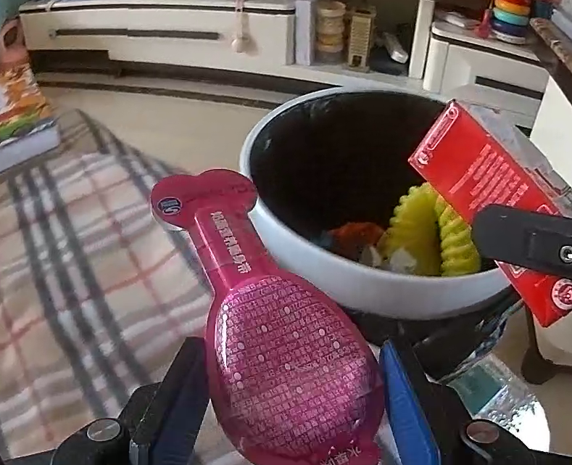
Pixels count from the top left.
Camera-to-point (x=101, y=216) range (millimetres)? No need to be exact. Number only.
251

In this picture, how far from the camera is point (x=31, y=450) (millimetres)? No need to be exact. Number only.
156

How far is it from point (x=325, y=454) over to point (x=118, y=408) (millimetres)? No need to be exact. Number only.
118

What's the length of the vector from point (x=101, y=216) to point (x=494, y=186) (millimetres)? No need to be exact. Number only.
212

